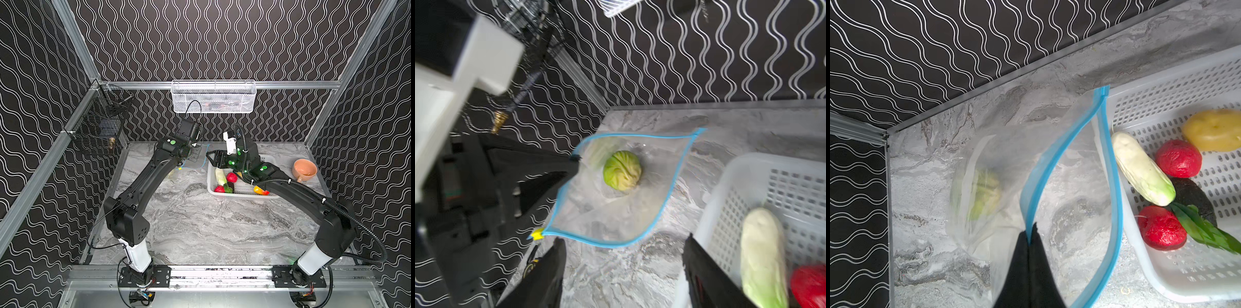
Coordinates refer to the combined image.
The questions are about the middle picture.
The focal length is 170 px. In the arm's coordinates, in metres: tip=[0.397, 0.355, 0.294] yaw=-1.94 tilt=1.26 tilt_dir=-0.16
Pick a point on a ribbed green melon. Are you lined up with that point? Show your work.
Ribbed green melon: pixel (622, 173)
Where the gripper would land if lowered straight down: (715, 289)
Offset right in the picture ≈ -0.126 m
Offset up in the picture ≈ 0.207 m
Picture right, in the arm's axes = (cos(yaw), sin(yaw)) = (cos(-1.94), sin(-1.94)) = (-0.361, -0.933)
Picture up, in the arm's axes = (-sin(yaw), cos(yaw)) = (0.933, -0.361)
Move = offset right * picture right + offset up * picture up = -0.126 * (-0.361, -0.933) + 0.207 * (0.933, -0.361) = (0.239, 0.043) m
New position = tip + move = (0.397, 0.355) + (0.239, 0.043) = (0.636, 0.398) m
Distance to move = sqrt(0.239^2 + 0.043^2) = 0.243 m
Lined up (within 0.02 m)? 0.243 >= 0.02, so no
